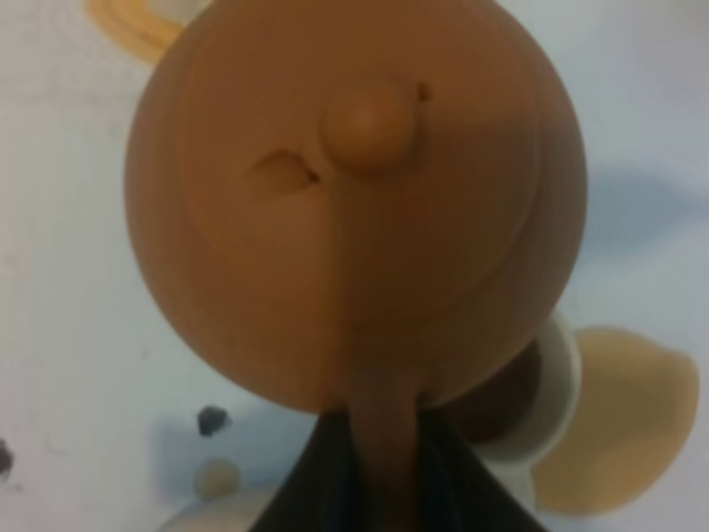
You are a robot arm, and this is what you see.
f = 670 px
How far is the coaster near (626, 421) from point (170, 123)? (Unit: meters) Roughly 0.224 m.
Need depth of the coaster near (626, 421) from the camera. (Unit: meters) 0.270 m from the camera.
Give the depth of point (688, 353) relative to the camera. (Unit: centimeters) Depth: 27.8 cm.
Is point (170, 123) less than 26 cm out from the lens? yes
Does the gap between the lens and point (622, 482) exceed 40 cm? no
